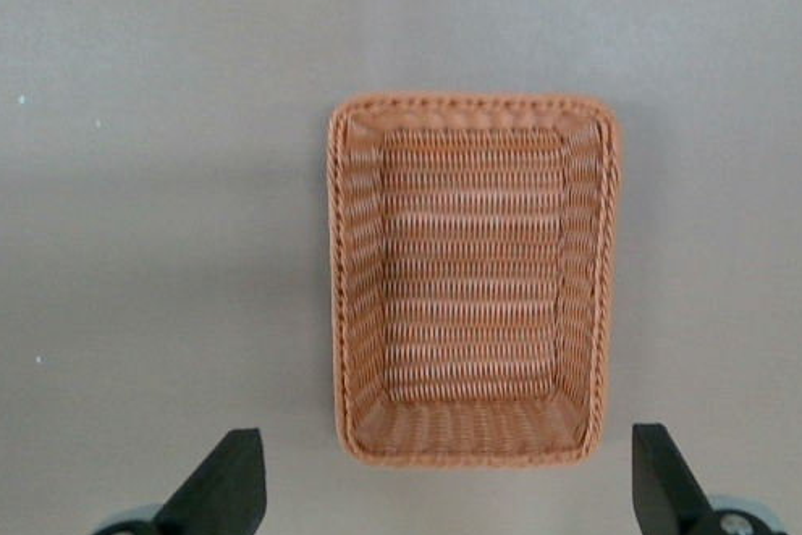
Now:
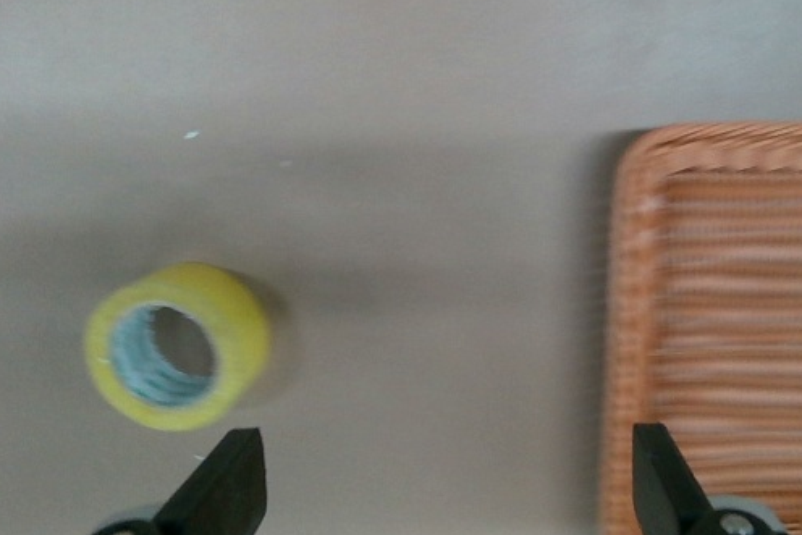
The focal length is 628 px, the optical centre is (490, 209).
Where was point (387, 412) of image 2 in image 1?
[186, 319]
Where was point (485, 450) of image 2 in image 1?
[263, 348]
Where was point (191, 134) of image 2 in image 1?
[25, 103]
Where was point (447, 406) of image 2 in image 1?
[232, 313]
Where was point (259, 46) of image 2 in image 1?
[76, 36]
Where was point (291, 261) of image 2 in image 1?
[108, 201]
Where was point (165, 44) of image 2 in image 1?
[2, 33]
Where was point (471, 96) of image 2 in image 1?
[238, 76]
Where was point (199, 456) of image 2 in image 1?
[40, 357]
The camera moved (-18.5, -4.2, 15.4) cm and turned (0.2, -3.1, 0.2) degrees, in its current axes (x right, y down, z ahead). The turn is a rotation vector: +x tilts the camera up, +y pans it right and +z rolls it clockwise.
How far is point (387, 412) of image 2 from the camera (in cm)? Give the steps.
Same point in image 1: (186, 319)
Lens distortion: small
Corrected for the turn = (186, 319) rotated by (-0.2, 3.1, -0.2) degrees = (227, 320)
Disparity in x = 227 - 387 = -160 px
Pixels from centre = 227 - 490 = -263 px
Depth = (focal length * move right - pixels from centre * move ahead) / disparity = (628 * (-18.5) - (-263) * 15.4) / (-160) = (-11618 - (-4050.2)) / (-160) = -7567.8 / (-160) = 47.3 cm
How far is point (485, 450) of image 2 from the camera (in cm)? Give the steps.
Same point in image 1: (263, 348)
Lens distortion: small
Corrected for the turn = (263, 348) rotated by (-0.2, 3.1, -0.2) degrees = (301, 349)
Disparity in x = 301 - 485 = -184 px
Pixels from centre = 301 - 490 = -189 px
Depth = (focal length * move right - pixels from centre * move ahead) / disparity = (628 * (-18.5) - (-189) * 15.4) / (-184) = (-11618 - (-2910.6)) / (-184) = -8707.4 / (-184) = 47.3 cm
